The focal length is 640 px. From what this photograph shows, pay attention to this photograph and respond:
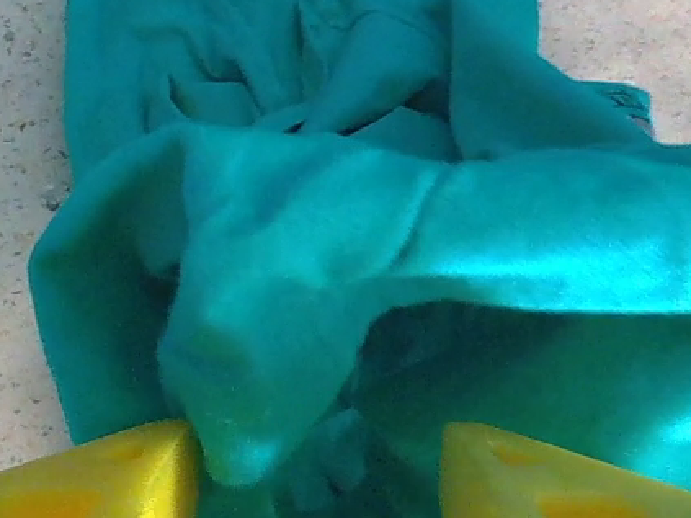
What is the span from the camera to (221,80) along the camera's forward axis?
0.264m

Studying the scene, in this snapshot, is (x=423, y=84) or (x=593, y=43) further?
(x=593, y=43)

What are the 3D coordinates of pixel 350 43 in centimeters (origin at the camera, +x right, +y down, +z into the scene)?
(0.2, -9.5, 27.6)

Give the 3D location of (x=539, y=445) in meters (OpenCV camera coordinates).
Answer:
(0.025, 0.023, 0.083)

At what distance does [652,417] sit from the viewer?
0.289ft

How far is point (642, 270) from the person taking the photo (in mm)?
70

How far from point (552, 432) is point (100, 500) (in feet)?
0.212

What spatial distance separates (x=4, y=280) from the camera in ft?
0.758

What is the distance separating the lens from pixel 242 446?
0.278 ft

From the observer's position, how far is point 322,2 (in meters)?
0.291

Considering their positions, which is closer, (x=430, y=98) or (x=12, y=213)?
(x=12, y=213)

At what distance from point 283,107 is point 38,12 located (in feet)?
0.365

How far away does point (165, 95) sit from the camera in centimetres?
23.9

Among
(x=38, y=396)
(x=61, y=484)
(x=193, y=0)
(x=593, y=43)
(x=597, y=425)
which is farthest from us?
(x=593, y=43)

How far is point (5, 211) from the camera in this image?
236 millimetres

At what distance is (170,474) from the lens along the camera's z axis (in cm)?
7.8

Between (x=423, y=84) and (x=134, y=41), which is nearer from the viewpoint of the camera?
(x=134, y=41)

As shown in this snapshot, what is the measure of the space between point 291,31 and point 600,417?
9.18 inches

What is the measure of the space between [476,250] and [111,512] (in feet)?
0.155

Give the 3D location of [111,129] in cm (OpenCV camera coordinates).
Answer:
(-8.5, -4.7, 22.4)

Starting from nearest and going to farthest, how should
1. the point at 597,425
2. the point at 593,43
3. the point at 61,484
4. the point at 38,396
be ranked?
the point at 61,484, the point at 597,425, the point at 38,396, the point at 593,43

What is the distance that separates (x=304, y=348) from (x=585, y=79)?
378 millimetres

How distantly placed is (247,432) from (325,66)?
0.714 ft
